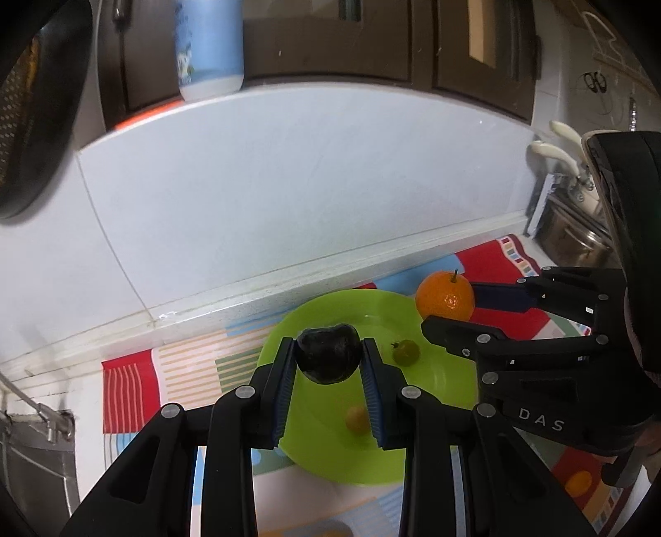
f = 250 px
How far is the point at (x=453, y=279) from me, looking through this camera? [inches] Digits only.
5.5
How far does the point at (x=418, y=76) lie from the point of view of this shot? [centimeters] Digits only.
24.1
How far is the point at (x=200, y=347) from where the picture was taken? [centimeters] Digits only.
25.5
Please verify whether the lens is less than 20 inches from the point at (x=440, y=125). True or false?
true
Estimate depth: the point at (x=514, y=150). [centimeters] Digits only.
30.2
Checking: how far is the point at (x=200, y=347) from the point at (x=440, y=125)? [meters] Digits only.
0.375
